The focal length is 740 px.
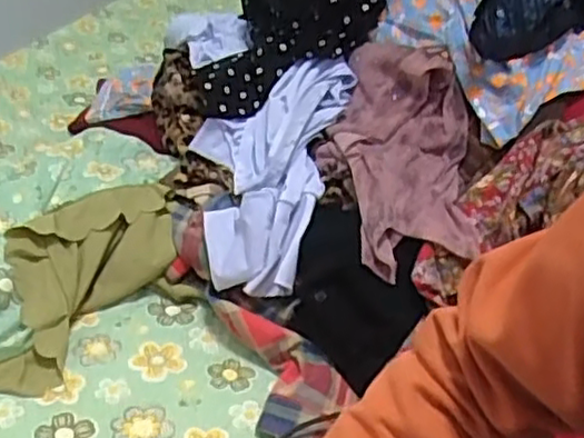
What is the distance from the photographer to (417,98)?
0.841m

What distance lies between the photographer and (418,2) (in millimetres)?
895

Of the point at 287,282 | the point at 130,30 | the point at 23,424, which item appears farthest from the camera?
the point at 130,30

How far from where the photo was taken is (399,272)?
0.714 meters

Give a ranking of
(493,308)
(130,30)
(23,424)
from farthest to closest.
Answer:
1. (130,30)
2. (23,424)
3. (493,308)

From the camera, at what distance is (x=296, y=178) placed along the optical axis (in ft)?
2.683

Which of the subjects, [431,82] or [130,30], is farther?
[130,30]

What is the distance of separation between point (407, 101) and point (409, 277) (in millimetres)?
229

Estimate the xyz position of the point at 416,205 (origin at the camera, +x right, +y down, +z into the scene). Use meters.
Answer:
(0.123, -0.014, 0.746)

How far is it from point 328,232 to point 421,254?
111mm

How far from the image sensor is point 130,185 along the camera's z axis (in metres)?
0.917

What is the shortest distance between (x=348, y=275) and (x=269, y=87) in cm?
28.8

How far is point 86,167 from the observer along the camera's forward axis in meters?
0.925

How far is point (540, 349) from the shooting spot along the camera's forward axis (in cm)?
34.1

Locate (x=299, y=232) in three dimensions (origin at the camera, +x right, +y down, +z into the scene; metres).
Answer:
(0.008, 0.015, 0.791)

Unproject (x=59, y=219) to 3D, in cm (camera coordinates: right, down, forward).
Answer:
(-26.5, 0.1, 84.0)

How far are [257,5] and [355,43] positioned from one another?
6.18 inches

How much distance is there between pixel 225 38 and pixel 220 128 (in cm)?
18.7

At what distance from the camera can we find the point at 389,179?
0.769m

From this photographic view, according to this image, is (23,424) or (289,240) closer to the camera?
(23,424)

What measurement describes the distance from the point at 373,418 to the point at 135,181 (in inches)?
23.62

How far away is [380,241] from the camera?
28.73 inches

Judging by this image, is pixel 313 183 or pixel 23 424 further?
pixel 313 183
